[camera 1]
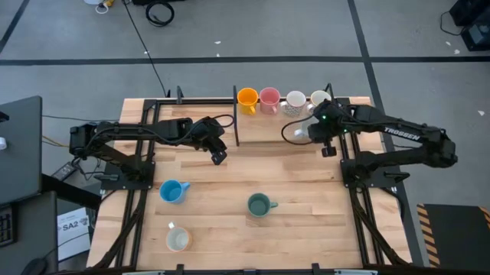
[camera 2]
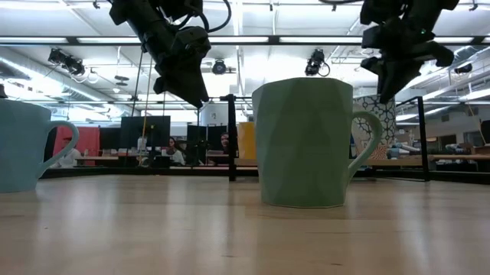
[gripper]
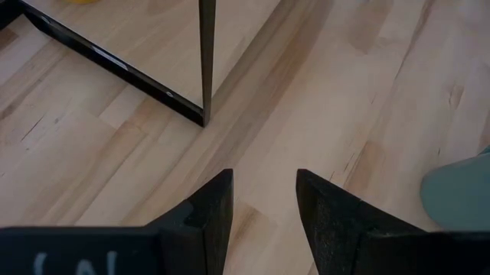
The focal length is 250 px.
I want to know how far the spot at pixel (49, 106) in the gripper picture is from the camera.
Approx. 237 mm
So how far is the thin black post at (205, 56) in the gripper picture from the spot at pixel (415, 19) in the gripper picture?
Approx. 372 mm
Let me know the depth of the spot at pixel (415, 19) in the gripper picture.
Approx. 356 mm
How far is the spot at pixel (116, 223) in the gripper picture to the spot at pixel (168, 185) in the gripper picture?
Approx. 56 mm
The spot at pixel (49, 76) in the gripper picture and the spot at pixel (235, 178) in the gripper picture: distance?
Approx. 212 mm
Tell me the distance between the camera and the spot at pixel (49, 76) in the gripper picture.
Approx. 245 mm
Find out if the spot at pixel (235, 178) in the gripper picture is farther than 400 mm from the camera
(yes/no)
No
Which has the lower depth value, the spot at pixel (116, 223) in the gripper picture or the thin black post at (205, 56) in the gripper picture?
The thin black post at (205, 56) in the gripper picture
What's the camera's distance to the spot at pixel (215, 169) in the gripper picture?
Approx. 250 mm
